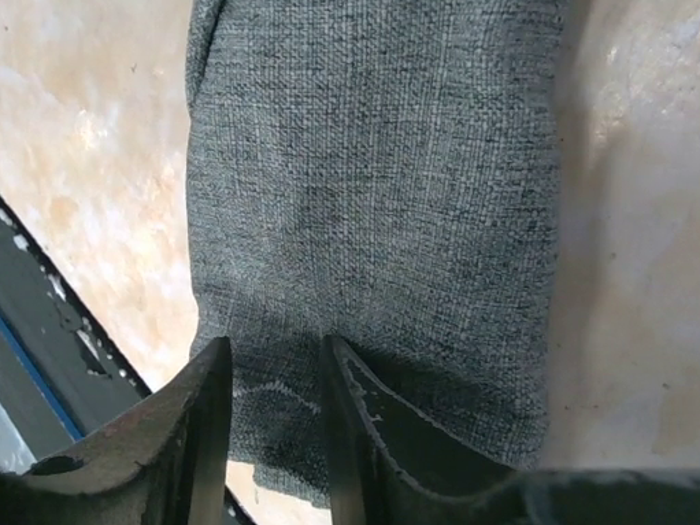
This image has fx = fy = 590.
Which is nearer to the camera, would you say: the spot at pixel (640, 304) or the spot at pixel (108, 129)? Answer: spot at pixel (640, 304)
The spot at pixel (291, 48) and the spot at pixel (139, 388): how much farther off is the second one, in inches? Answer: 4.2
Which has more distance from the camera: the spot at pixel (95, 113) or the spot at pixel (343, 30)? Answer: spot at pixel (95, 113)
